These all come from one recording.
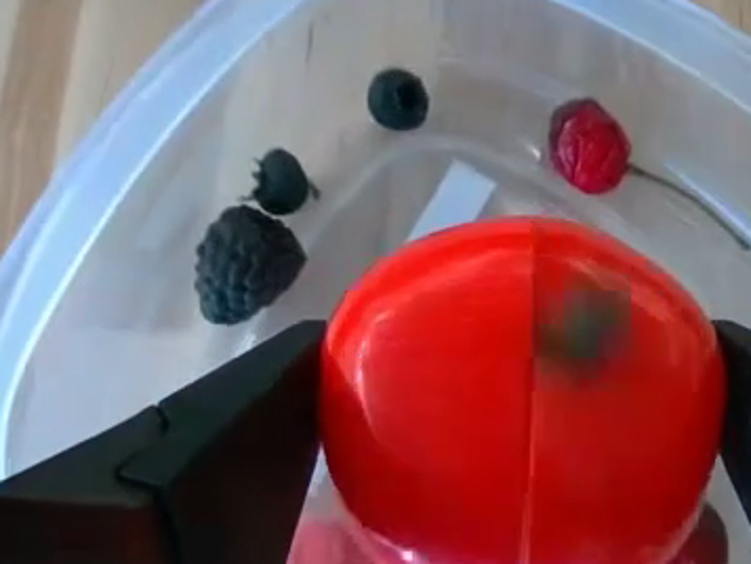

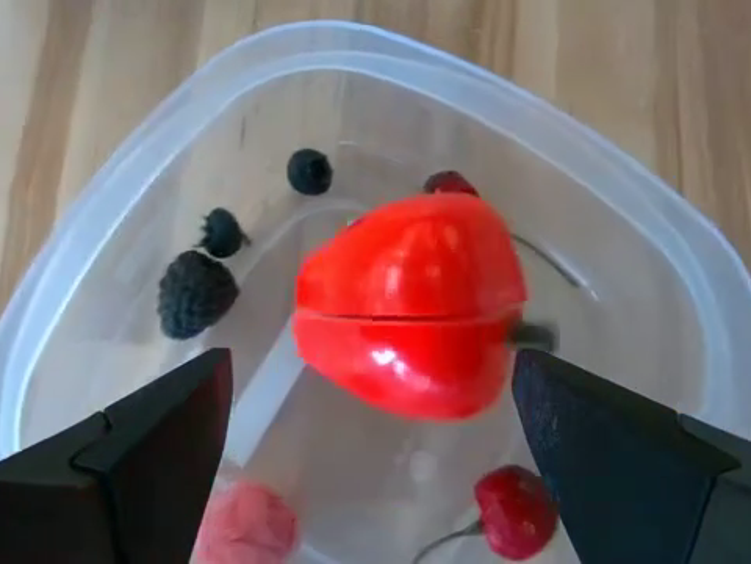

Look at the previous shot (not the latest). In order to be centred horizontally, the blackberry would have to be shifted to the right.
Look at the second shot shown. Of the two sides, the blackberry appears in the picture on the left.
